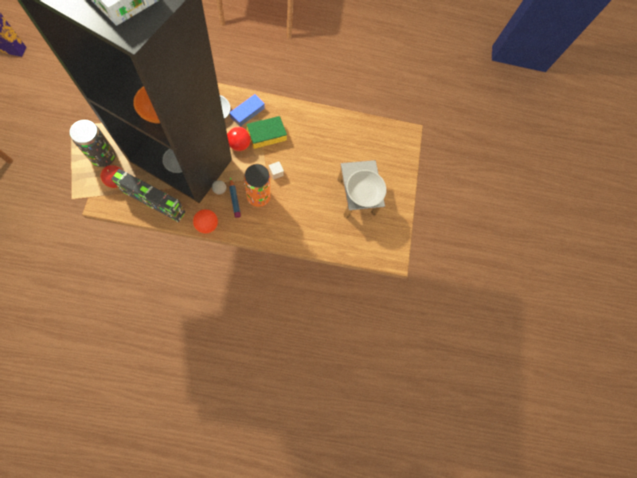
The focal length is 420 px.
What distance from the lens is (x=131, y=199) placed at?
1198 mm

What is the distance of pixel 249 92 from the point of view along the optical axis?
1.345 metres

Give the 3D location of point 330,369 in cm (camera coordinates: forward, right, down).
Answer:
(187.5, 5.2, 58.2)

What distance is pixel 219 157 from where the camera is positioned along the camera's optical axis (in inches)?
45.84

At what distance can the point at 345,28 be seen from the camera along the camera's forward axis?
96.79 inches

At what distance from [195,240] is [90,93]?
110.2 cm

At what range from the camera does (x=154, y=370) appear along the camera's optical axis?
5.899 feet

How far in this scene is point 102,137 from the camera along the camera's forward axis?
1.128 metres

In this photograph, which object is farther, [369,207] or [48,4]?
[369,207]

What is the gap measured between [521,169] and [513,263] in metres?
0.546

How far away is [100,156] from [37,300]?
3.421 ft

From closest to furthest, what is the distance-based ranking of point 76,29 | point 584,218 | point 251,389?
point 76,29 → point 251,389 → point 584,218

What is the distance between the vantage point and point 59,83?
2158 mm

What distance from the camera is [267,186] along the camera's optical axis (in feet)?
3.705

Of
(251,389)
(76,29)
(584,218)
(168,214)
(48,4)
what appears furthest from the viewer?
(584,218)

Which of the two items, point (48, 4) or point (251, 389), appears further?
point (251, 389)

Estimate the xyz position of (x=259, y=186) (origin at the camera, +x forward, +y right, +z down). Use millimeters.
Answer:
(1096, -155, -138)

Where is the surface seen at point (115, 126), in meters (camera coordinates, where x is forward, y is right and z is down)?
(1.075, -0.521, -0.289)

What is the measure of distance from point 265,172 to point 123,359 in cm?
120.3

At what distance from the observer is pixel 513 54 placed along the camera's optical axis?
7.956 feet

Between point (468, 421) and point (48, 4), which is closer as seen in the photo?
point (48, 4)

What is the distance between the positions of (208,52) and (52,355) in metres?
1.568

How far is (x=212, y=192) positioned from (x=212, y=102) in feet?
1.095
